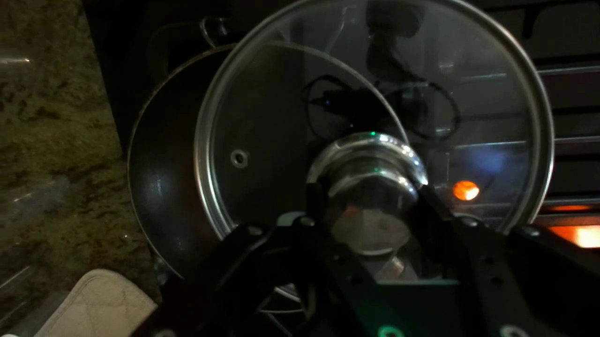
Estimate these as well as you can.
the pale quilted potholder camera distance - 16 inches.
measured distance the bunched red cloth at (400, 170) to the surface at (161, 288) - Can't see any bunched red cloth.
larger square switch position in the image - Not visible.
